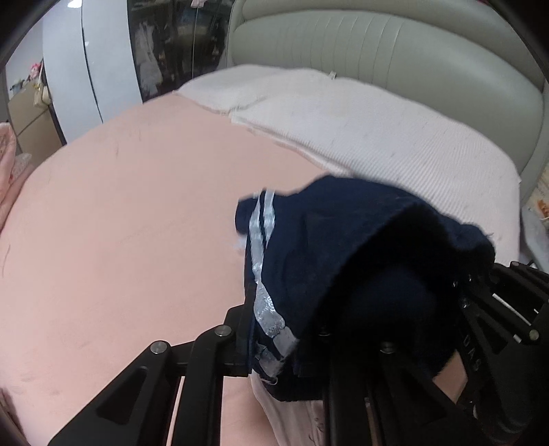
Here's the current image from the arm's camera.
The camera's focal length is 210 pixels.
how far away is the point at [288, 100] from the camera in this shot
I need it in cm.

45.2 cm

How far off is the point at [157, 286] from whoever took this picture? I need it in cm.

19.7 cm

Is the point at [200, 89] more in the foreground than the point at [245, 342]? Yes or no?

no

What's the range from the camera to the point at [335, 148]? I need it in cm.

31.4 cm

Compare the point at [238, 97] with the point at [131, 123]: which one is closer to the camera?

the point at [238, 97]

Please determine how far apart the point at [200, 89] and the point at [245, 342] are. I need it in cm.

94.2 cm

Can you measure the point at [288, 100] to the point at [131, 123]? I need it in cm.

63.0 cm

